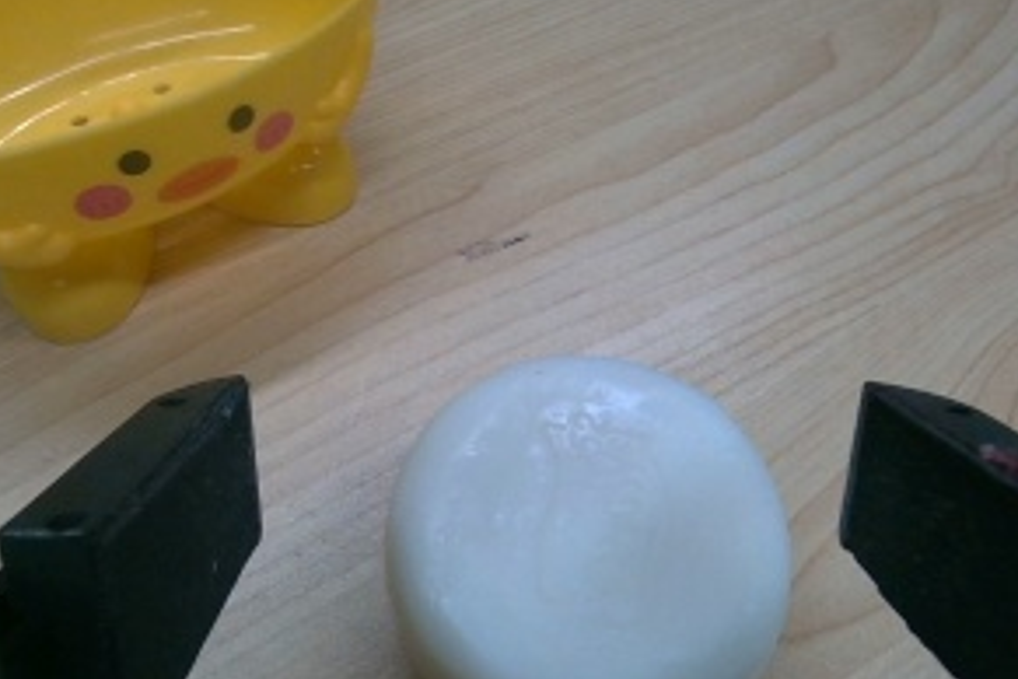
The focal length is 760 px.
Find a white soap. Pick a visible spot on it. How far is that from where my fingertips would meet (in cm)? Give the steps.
Where the fingertips would meet: pixel (540, 429), depth ~ 11.4 cm
White soap: pixel (592, 551), depth ~ 11.3 cm
Ahead = object depth - fingertip depth = 11.3 - 11.4 = -0.1 cm
Right of the fingertips ~ 0.8 cm
Down from the fingertips ~ 1.8 cm
Distance = sqrt(ahead**2 + right**2 + down**2) = sqrt((-0.1)**2 + 0.8**2 + 1.8**2) = 2.0 cm
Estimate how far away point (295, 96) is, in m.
0.150
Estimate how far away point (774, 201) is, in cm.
20.5
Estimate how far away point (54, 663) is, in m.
0.064
